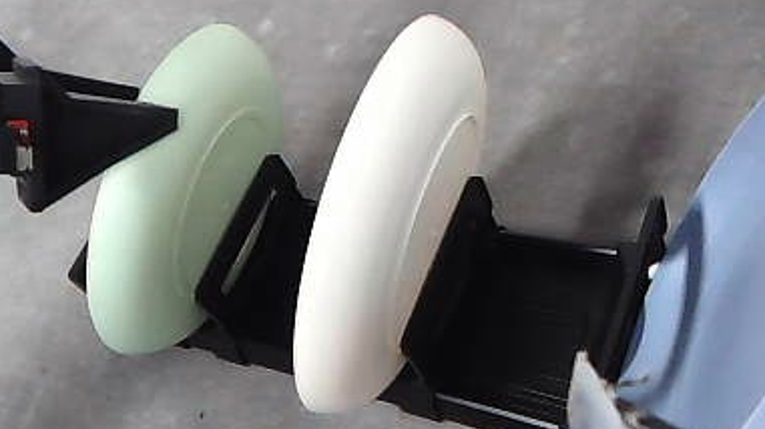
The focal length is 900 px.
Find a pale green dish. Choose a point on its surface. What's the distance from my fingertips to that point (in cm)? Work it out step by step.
Where the fingertips would meet: pixel (266, 404), depth ≈ 13.4 cm
Pale green dish: pixel (167, 201), depth ≈ 45.1 cm
Forward = object depth − fingertip depth = 45.1 − 13.4 = 31.7 cm
Right of the fingertips ≈ -4.9 cm
Down from the fingertips ≈ -4.0 cm
Distance = √(forward² + right² + down²) = √(31.7² + (-4.9)² + (-4.0)²) = 32.3 cm
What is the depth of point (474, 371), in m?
0.49
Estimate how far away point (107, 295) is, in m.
0.46
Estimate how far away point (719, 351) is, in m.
0.41
